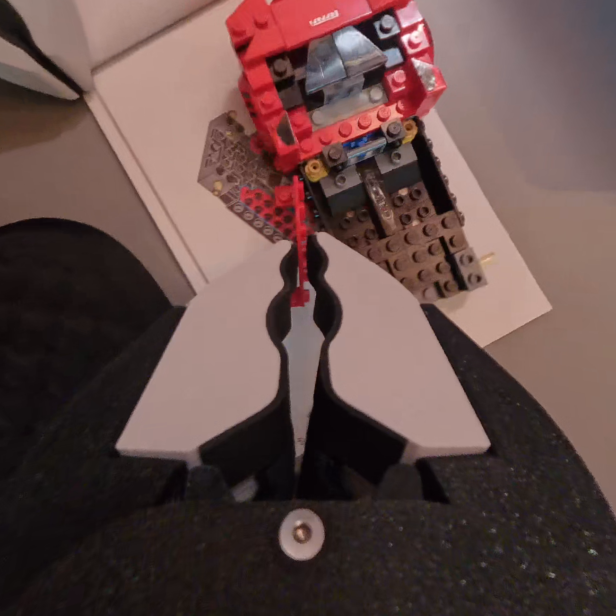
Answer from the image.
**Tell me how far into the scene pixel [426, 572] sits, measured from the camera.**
0.050 m

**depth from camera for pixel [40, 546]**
0.056 m

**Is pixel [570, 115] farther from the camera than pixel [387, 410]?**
yes

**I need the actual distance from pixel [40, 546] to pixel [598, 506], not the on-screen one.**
0.079 m

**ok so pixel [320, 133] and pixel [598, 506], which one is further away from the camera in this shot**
pixel [320, 133]

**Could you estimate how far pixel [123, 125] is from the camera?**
0.154 m

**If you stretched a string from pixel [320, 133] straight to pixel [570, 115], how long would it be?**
0.113 m

